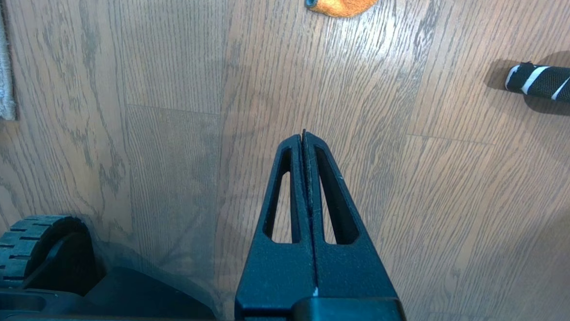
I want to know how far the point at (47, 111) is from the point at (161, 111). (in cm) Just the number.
16.0
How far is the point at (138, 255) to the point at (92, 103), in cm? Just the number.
25.5
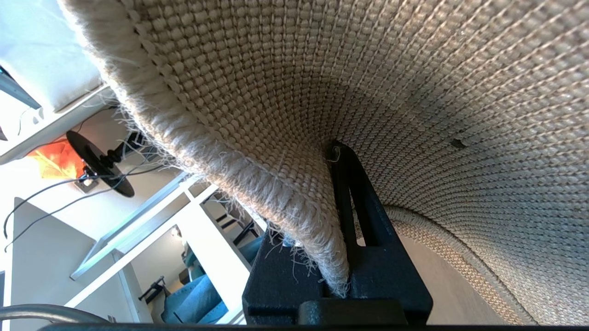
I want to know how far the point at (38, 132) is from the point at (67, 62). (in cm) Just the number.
28.7
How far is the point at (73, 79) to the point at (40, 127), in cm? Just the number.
21.8
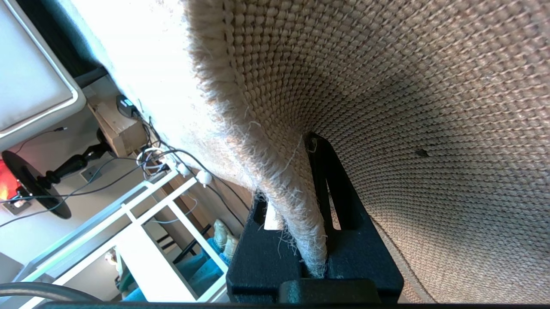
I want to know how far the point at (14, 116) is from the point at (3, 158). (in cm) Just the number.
54.0
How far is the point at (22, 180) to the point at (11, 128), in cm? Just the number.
50.7
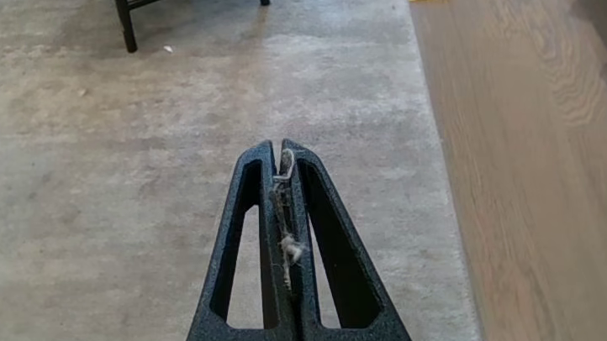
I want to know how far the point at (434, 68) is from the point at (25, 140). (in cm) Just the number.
101.9
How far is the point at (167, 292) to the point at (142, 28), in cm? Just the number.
84.9
